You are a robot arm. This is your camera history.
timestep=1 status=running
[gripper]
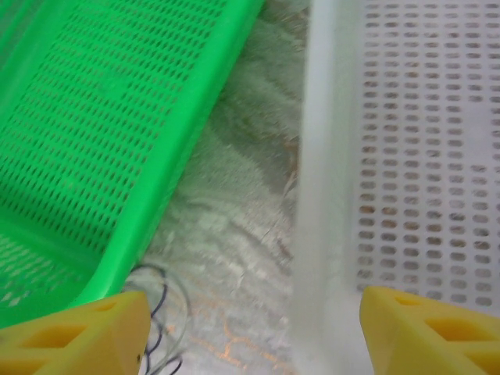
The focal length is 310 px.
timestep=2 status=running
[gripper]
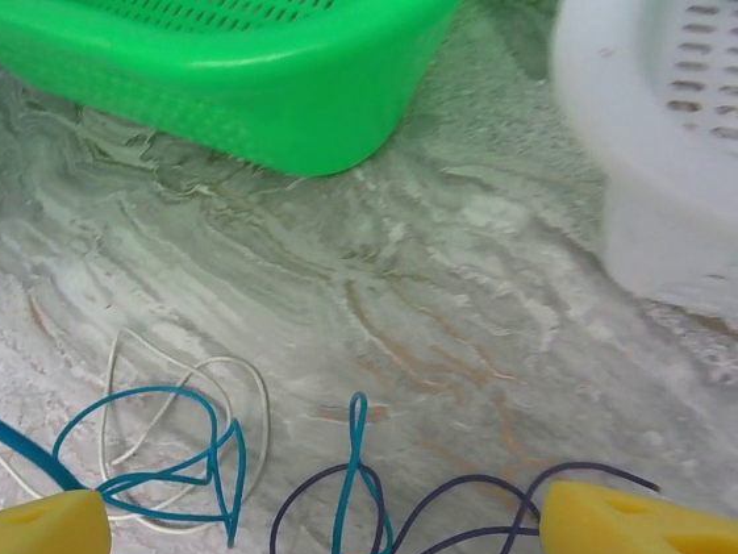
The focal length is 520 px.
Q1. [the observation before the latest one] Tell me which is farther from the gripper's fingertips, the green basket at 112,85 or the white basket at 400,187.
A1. green basket

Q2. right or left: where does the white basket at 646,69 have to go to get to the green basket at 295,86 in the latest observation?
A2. left

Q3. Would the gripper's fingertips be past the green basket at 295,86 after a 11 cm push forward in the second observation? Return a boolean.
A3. true

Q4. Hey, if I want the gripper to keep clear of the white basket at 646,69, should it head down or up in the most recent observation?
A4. down

